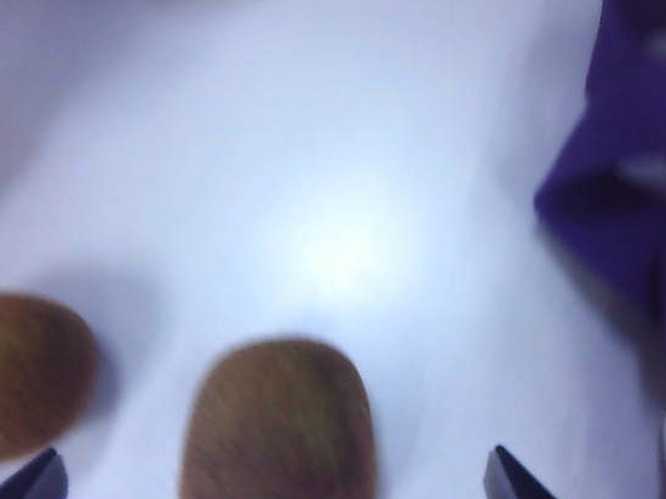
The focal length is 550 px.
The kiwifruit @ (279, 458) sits 59 millimetres from the gripper's fingertips.
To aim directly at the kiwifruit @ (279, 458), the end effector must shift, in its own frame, down.
